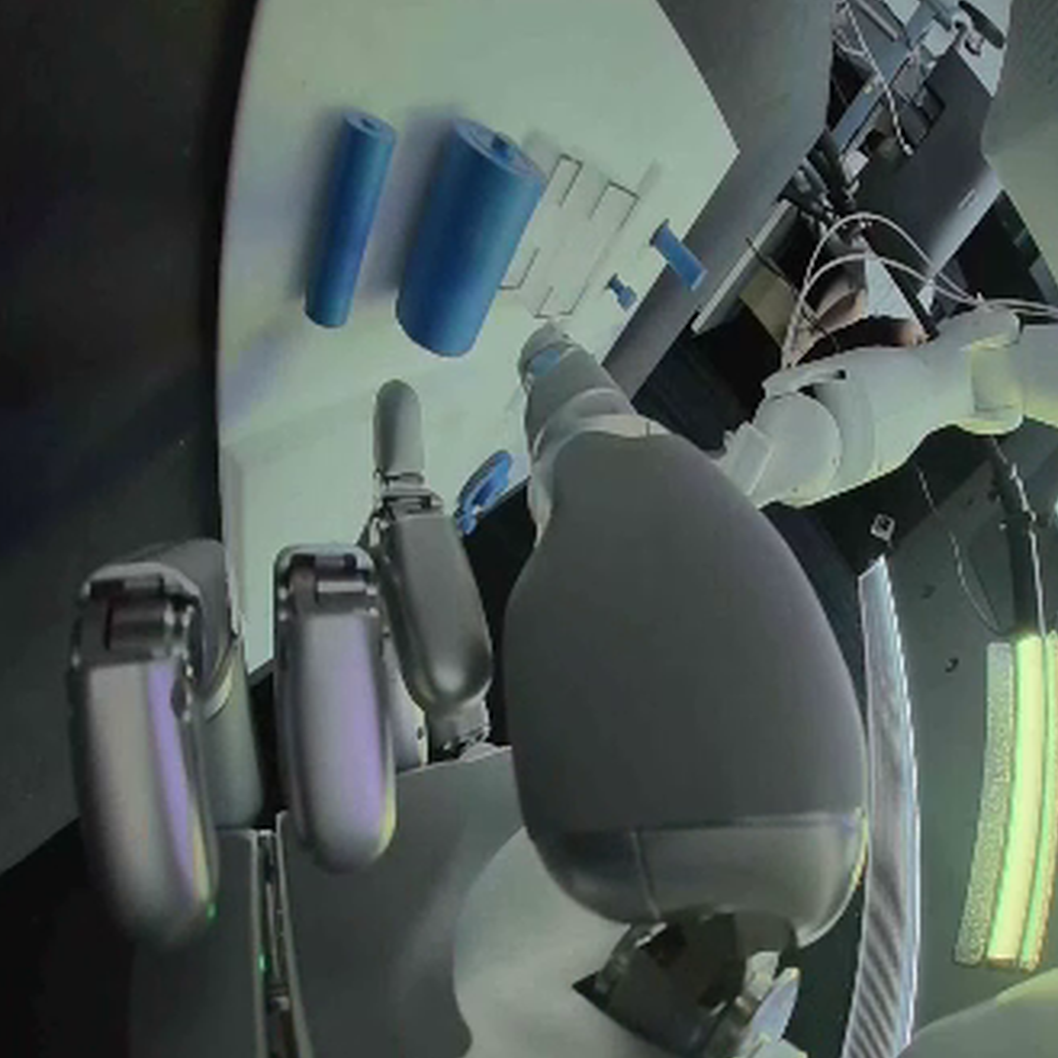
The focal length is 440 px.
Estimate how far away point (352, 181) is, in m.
0.092
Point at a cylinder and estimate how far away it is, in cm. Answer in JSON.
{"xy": [483, 197], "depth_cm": 11.0}
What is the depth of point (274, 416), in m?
0.147
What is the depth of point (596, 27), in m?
0.119
